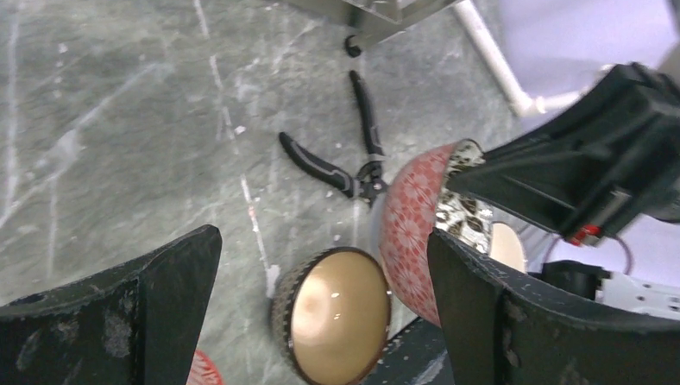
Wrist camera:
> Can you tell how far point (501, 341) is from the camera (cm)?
8.2 cm
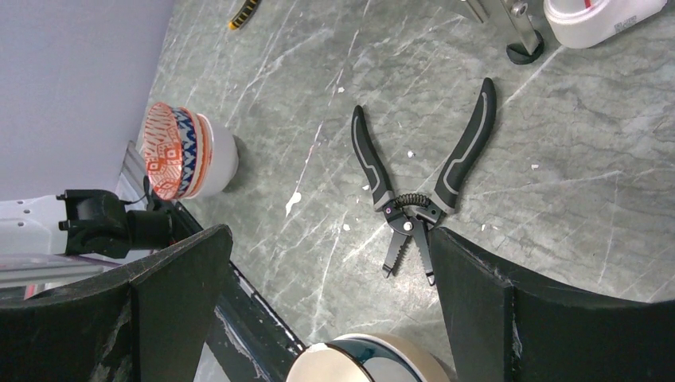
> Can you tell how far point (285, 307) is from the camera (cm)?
38.4 cm
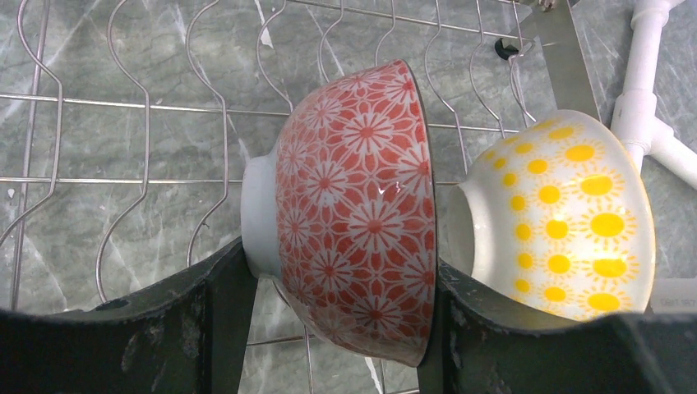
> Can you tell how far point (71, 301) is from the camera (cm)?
19.2 cm
